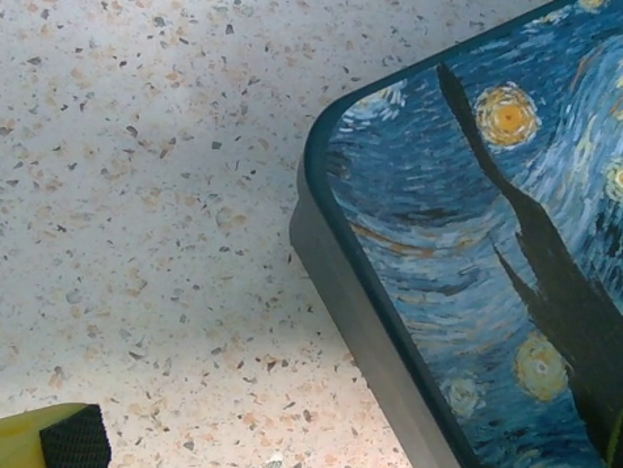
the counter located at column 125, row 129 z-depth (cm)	16.3
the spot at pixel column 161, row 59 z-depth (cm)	16.8
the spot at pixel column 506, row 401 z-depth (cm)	8.8
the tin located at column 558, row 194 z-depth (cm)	9.5
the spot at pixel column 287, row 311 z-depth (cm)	15.9
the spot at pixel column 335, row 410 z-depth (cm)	15.5
